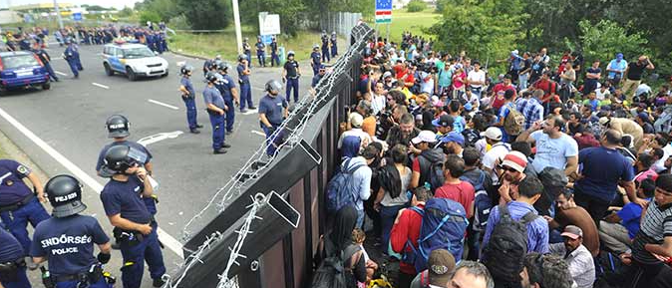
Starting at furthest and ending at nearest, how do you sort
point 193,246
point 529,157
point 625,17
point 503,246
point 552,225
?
point 625,17 → point 529,157 → point 552,225 → point 503,246 → point 193,246

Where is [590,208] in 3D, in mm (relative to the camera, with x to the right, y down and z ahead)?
(3291, 838, 4954)

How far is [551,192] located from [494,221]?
3.17ft

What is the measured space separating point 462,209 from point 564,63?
45.8 ft

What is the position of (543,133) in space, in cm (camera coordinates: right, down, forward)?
(287, -15, 528)

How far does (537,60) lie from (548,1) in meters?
9.74

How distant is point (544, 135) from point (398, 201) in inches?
91.4

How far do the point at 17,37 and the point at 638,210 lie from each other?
1180 inches

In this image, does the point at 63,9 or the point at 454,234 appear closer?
the point at 454,234

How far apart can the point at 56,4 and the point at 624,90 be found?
152 feet

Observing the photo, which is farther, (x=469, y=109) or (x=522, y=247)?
(x=469, y=109)

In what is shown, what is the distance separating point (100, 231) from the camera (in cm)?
357

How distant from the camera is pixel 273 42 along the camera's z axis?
2232 centimetres

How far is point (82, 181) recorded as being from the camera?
7278 mm

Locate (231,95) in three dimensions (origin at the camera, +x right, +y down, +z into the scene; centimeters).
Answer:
(-265, -124, 972)

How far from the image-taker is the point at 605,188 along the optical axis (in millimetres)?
4696

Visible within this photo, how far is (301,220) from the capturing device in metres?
2.99

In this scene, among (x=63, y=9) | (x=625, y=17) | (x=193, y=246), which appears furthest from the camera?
(x=63, y=9)

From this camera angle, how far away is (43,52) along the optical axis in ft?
55.1

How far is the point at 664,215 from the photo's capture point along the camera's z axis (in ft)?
11.5

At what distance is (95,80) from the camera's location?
18038mm

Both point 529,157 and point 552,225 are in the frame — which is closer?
point 552,225

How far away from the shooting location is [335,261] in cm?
319
